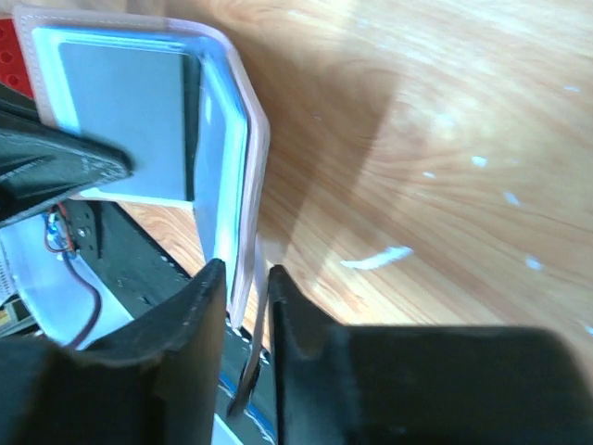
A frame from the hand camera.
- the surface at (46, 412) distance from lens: 4 cm
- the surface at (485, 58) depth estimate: 11 cm
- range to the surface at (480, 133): 12 cm
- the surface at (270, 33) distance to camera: 15 cm
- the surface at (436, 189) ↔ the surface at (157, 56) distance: 12 cm
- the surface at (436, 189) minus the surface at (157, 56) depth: -2 cm
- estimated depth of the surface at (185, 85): 17 cm
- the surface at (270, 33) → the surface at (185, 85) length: 4 cm
